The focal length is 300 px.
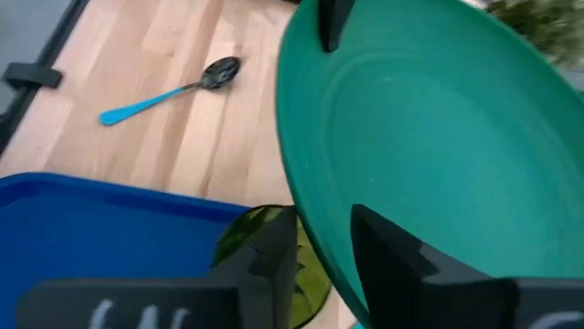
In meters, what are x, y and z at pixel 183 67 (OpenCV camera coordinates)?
(-0.161, -0.145, 0.431)

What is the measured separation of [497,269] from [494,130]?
91 millimetres

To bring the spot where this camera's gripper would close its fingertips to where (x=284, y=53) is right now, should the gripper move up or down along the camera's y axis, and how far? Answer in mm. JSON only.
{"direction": "up", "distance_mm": 72}

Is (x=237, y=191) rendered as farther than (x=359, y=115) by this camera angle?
Yes

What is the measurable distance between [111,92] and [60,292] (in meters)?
0.43

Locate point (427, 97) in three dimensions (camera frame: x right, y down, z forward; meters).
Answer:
(0.085, -0.044, 0.186)

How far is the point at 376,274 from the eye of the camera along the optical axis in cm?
7.9

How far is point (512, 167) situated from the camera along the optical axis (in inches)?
7.05

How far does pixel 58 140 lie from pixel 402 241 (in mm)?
423

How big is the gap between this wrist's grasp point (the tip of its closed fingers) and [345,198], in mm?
29

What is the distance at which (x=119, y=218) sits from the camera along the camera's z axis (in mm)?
339

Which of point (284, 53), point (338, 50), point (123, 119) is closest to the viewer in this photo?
point (284, 53)

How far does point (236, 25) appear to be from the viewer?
1.581ft

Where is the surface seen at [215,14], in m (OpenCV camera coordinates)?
(-0.127, -0.249, 0.480)

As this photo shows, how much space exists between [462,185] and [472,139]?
0.118 ft

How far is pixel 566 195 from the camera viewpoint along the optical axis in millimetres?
175

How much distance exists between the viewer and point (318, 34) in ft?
0.54

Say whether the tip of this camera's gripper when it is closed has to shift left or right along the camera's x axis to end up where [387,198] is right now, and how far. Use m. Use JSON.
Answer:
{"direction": "right", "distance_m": 0.035}

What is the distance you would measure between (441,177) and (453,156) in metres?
0.02

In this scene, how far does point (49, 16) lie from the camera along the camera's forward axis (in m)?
0.41

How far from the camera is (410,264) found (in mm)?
63

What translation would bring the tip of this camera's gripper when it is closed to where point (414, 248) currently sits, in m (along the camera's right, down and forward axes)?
(0.018, 0.001, -0.039)

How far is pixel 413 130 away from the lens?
170 millimetres

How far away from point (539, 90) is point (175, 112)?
387 millimetres

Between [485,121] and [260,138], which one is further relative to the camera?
[260,138]

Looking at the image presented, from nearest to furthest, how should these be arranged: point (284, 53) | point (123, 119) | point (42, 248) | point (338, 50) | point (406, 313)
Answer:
point (406, 313)
point (284, 53)
point (338, 50)
point (42, 248)
point (123, 119)

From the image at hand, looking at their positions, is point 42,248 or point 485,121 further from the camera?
point 42,248
